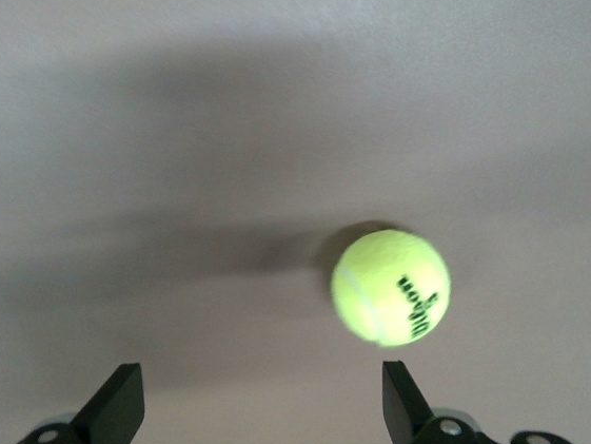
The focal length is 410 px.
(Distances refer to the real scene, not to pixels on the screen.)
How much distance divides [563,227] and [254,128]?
21.2cm

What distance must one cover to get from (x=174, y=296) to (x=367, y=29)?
0.212 m

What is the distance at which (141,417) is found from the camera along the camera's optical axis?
148mm

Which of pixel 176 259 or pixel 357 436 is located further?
pixel 357 436

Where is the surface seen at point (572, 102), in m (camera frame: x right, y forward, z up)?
(0.162, 0.238, 0.070)

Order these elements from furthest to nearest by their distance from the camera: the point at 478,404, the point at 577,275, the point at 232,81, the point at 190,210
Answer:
the point at 478,404
the point at 577,275
the point at 190,210
the point at 232,81

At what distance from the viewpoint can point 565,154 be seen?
0.251m

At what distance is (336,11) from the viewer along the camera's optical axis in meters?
0.218

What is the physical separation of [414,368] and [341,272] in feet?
0.443

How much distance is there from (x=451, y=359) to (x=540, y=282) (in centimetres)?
8.6

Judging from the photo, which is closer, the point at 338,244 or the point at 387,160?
the point at 387,160

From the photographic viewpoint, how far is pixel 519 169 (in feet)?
0.834

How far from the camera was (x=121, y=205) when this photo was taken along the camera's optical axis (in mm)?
259

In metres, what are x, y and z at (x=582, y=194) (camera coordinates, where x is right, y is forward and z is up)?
(0.183, 0.261, 0.018)

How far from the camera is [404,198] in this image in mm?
261

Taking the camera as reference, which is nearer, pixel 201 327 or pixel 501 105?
pixel 501 105

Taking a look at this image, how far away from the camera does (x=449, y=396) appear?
32.7cm

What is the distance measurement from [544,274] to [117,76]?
30.5 centimetres

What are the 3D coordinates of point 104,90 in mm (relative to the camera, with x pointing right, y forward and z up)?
(-110, 232, 76)

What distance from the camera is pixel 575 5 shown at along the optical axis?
21.9 centimetres

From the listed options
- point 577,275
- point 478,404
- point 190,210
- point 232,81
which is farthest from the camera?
point 478,404

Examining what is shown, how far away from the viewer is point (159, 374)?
0.314m

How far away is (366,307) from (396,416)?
3.86 inches
